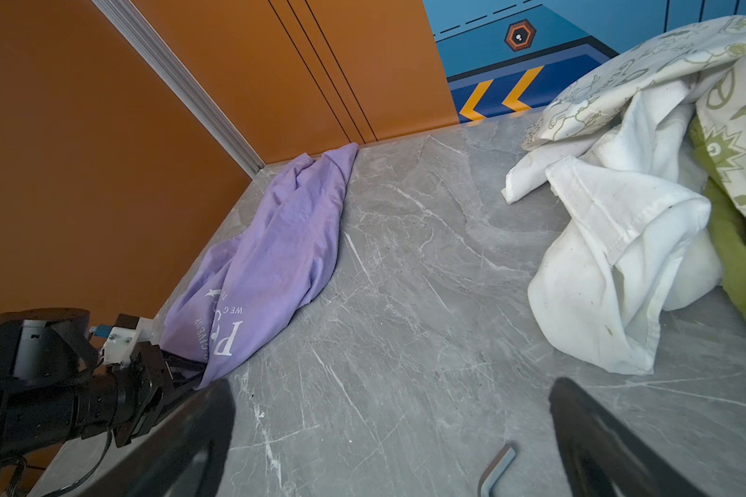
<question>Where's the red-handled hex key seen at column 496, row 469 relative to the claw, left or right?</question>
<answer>For the red-handled hex key seen at column 496, row 469, it's right.</answer>
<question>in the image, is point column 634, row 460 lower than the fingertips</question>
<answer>Yes.</answer>
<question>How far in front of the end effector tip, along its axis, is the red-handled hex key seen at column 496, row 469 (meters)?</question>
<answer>Around 0.084 m forward.</answer>
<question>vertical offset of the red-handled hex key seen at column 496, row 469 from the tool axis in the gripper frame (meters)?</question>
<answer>The up/down move of the end effector in its own frame that lines it up with the red-handled hex key seen at column 496, row 469 is 0.209 m down.</answer>
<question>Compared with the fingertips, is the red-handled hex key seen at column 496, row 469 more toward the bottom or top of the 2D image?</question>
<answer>The red-handled hex key seen at column 496, row 469 is nearer the bottom of the 2D image than the fingertips.</answer>
